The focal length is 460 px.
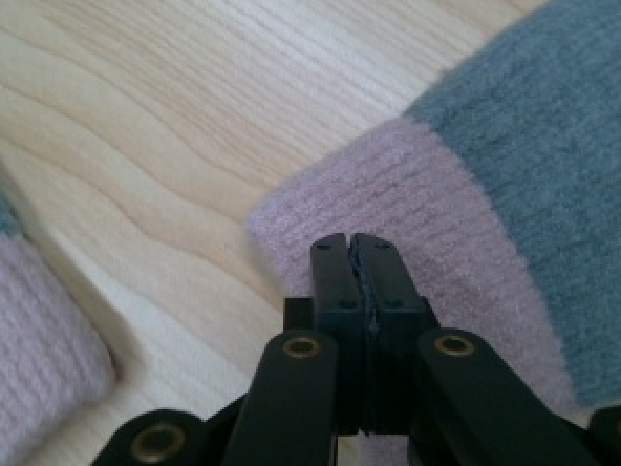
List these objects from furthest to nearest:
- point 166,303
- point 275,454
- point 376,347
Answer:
point 166,303 → point 376,347 → point 275,454

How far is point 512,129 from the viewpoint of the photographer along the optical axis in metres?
0.106

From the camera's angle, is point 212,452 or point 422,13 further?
point 422,13

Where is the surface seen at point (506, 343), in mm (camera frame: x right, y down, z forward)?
(43, 24, 98)

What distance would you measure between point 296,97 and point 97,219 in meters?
0.069

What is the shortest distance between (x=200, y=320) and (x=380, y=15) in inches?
4.11

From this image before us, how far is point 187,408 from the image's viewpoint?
0.122 m

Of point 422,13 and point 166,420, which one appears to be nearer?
point 166,420

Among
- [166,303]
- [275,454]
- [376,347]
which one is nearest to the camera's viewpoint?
[275,454]

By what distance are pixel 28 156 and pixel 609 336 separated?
6.43 inches

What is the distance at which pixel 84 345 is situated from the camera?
0.116 metres

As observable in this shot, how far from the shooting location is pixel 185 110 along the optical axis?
0.453 feet

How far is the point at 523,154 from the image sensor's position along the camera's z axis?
0.104 meters

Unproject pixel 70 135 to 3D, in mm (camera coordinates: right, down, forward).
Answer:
(-74, -30, 140)

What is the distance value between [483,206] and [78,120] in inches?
4.74

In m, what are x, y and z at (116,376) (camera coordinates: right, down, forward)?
(-0.054, 0.040, 0.125)

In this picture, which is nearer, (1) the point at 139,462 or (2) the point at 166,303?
(1) the point at 139,462

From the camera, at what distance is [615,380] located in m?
0.096

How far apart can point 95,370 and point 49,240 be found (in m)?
0.044

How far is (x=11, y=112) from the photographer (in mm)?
143

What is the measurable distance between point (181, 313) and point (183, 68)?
0.075 metres

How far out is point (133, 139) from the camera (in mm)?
138

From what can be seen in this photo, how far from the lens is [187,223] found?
13.2cm
